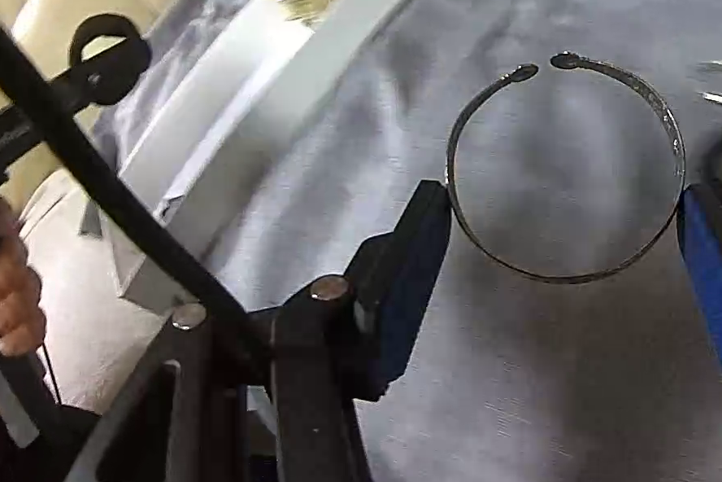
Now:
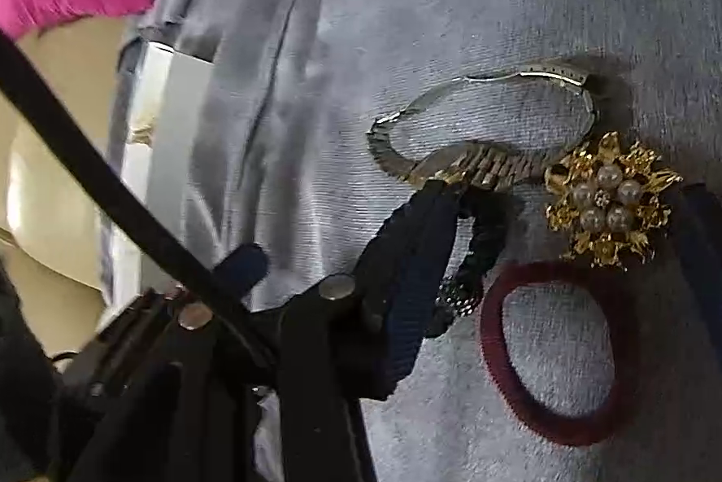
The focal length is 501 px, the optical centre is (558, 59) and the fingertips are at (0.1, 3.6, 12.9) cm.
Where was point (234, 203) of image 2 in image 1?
[440, 97]
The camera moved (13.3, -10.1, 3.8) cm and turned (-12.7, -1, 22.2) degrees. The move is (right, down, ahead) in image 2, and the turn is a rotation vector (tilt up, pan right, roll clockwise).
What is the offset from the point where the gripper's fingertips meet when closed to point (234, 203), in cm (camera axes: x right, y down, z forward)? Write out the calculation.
Match in image 1: (440, 97)
Lens distortion: too large to triangulate
Estimated depth ≈ 24.7 cm
Right of the camera ≈ -19.5 cm
Down from the camera ≈ 8.6 cm
From the fingertips = (right, down, depth) - fingertips = (-19.5, 8.6, 24.7) - (0.1, 3.6, 12.9) = (-19.6, 5.0, 11.8) cm
Between the fingers? no
